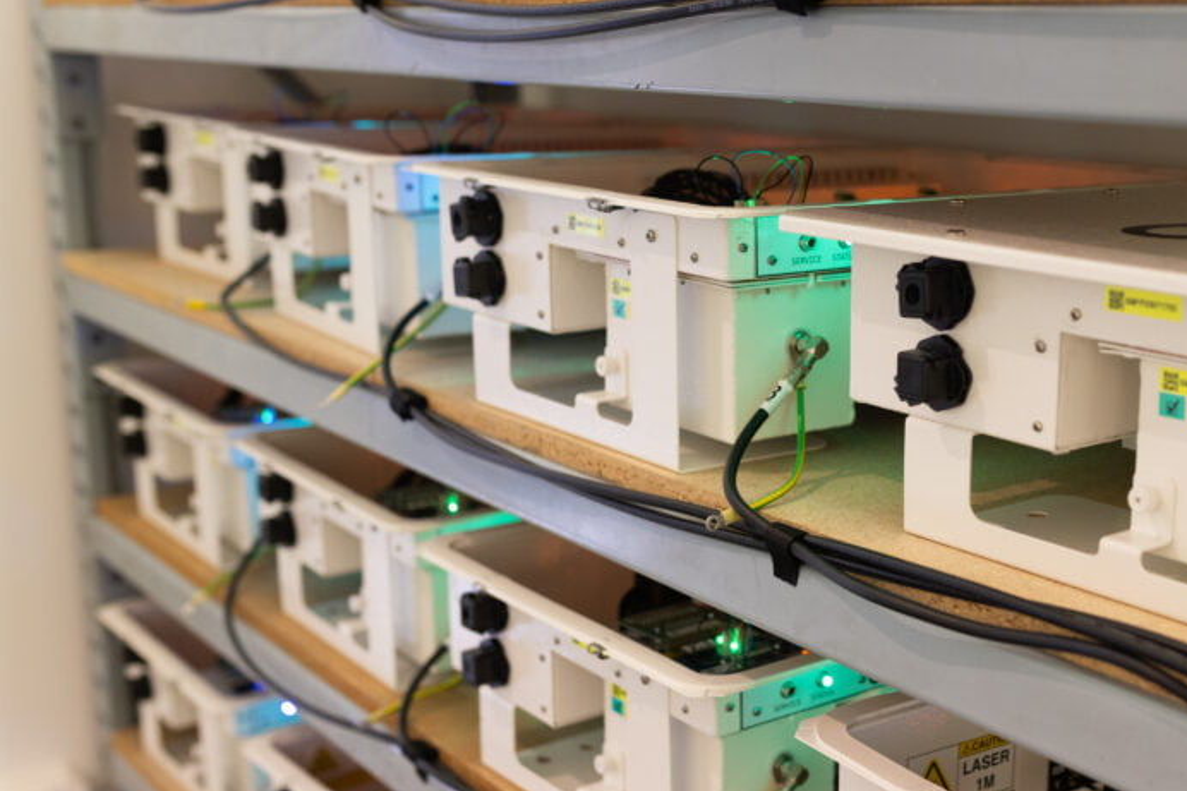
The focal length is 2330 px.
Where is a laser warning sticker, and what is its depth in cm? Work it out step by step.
Location: (973, 771)
Endpoints: (911, 757), (1012, 783)
Size in the image = √((1012 − 911)² + (783 − 757)²) = 104 px
True size ≈ 6.6 cm
Depth = focal length × true size ÷ size in the image = 2330 × 6.6 ÷ 104 = 147.9 cm
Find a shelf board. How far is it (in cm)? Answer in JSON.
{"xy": [861, 634], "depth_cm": 134.3}
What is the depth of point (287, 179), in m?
2.041
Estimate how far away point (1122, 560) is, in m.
1.251
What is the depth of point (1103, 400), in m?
1.294
